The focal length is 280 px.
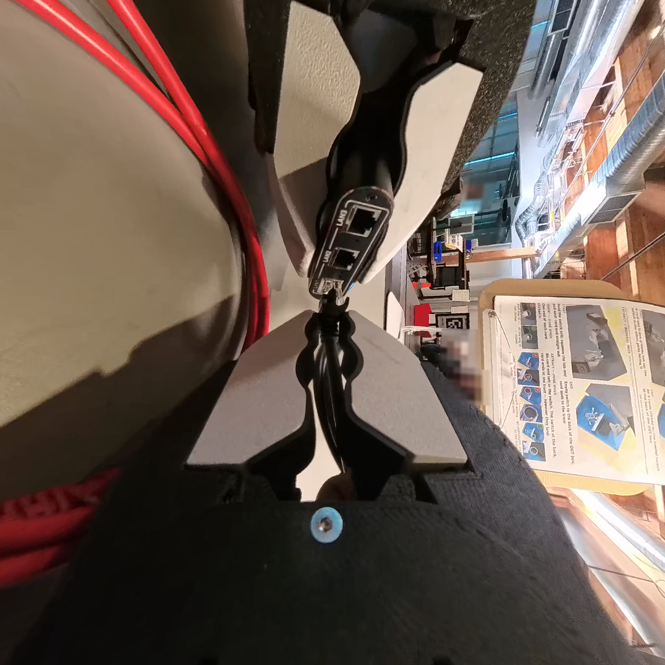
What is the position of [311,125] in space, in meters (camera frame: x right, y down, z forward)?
(-0.008, -0.075, 0.102)

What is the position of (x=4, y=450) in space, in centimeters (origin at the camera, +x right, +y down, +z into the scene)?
(-8.0, 2.9, 6.8)

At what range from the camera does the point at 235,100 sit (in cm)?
14.1

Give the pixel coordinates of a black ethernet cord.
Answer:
(329, 363)

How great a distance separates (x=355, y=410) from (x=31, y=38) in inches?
5.10

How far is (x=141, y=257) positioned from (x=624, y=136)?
4689 millimetres

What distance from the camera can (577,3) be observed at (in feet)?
16.01

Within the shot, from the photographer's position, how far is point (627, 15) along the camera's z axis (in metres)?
3.46

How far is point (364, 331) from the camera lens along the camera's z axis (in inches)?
4.32

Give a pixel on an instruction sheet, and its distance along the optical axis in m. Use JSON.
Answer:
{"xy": [575, 388], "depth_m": 0.445}

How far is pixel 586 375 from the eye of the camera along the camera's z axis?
1.467ft

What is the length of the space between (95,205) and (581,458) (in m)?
0.60

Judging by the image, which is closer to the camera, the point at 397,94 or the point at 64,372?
the point at 64,372

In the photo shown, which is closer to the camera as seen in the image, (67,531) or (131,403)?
(67,531)

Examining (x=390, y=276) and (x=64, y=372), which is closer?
(x=64, y=372)

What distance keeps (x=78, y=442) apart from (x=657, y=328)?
72.9 cm

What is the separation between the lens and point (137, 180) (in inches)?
3.83

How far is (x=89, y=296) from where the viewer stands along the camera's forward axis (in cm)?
8.4

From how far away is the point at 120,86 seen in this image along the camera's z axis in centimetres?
9.2
